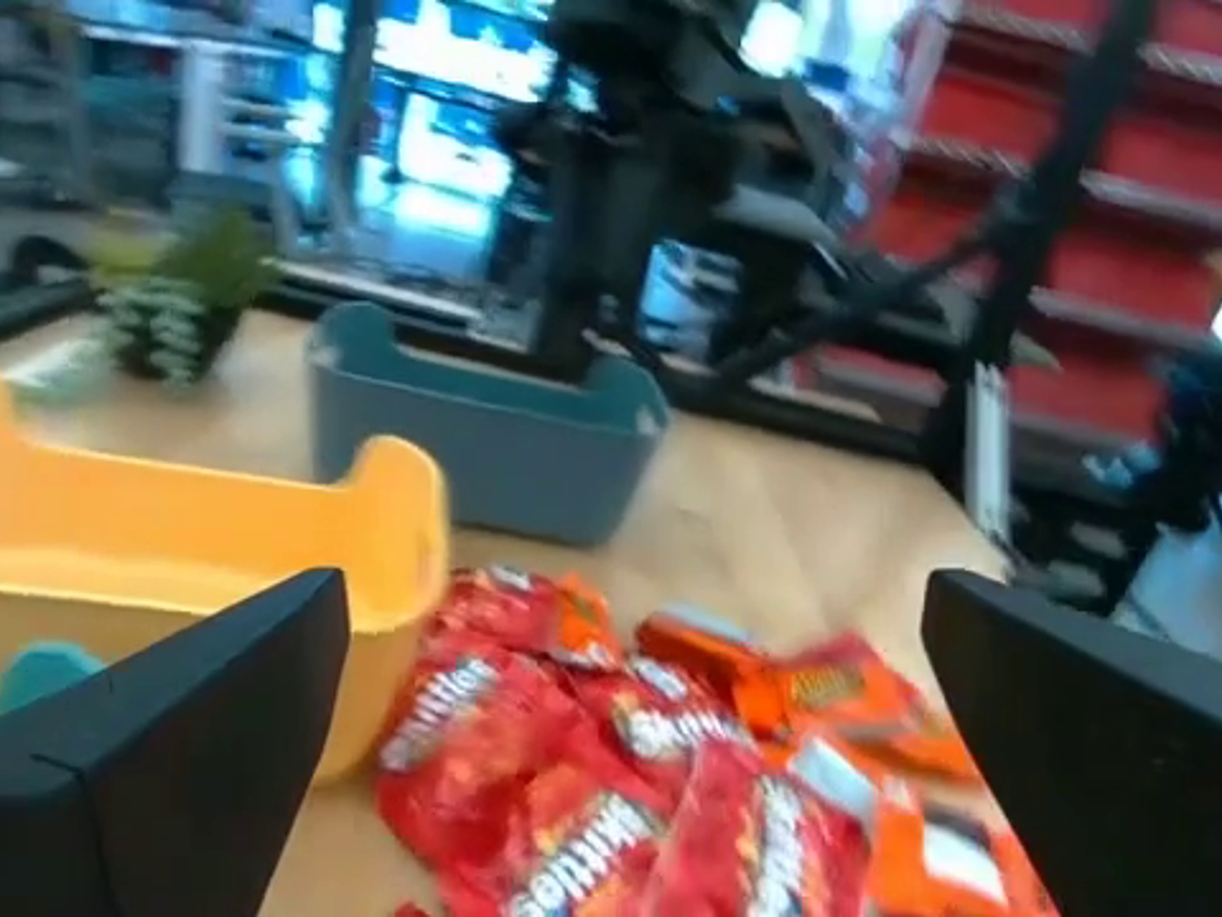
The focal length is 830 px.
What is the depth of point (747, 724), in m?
0.365
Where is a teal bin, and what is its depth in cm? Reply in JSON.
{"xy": [543, 447], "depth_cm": 43.5}
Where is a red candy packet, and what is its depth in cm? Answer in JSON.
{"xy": [482, 722], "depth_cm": 30.1}
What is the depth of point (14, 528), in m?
0.341
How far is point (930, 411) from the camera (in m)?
0.768
